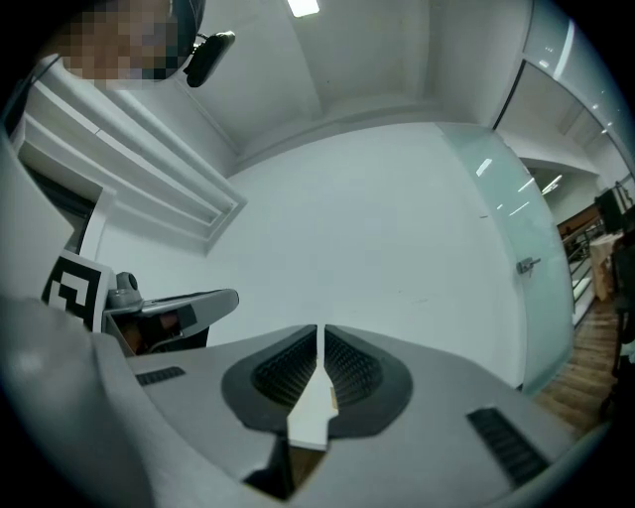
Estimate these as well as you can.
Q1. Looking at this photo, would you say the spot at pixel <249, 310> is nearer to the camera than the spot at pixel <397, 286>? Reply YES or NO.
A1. NO

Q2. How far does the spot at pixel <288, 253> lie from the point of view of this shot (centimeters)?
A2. 93.7 cm

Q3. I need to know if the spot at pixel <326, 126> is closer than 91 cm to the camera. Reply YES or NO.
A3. NO

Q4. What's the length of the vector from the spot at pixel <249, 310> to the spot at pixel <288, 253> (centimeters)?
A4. 47.9 cm

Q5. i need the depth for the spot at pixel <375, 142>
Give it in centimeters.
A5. 93.5 cm

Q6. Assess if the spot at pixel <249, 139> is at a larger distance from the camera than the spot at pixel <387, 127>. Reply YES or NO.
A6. YES

